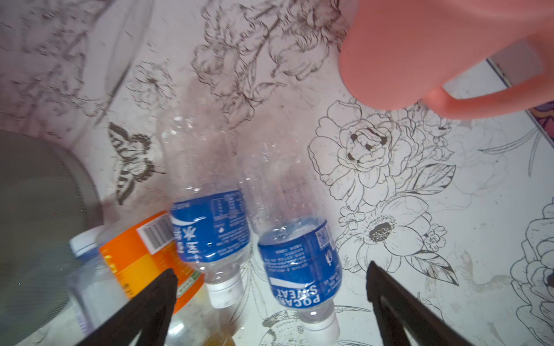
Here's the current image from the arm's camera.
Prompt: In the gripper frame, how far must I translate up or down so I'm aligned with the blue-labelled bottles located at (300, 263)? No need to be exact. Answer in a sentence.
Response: The up/down move of the end effector in its own frame that lines it up with the blue-labelled bottles located at (300, 263) is 3 cm down.

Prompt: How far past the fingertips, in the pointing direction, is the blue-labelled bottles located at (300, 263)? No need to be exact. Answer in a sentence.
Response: Counting only the direction the gripper points, the blue-labelled bottles located at (300, 263) is ahead of the jaw tips by 4 cm.

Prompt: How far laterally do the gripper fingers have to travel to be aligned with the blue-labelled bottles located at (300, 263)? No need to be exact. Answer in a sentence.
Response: Seen from the wrist camera, the blue-labelled bottles located at (300, 263) is offset from the fingertips by 2 cm to the right.

